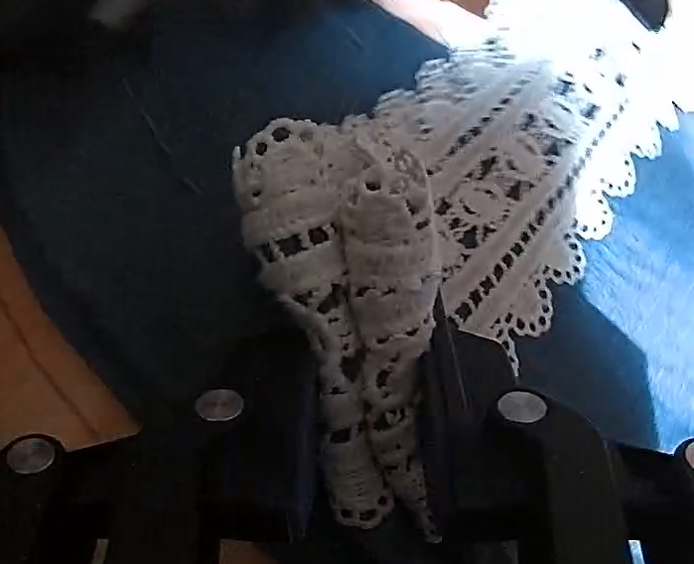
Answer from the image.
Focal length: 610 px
point (166, 482) distance from viewpoint: 2.8 inches
range delta point (583, 207) minus point (277, 379): 2.5 inches
farther target (point (316, 296), point (217, 302)): point (217, 302)
point (218, 146) depth value: 6.8 inches
point (488, 292) depth value: 5.4 inches
point (277, 379) to point (583, 207) dist: 4.1 inches
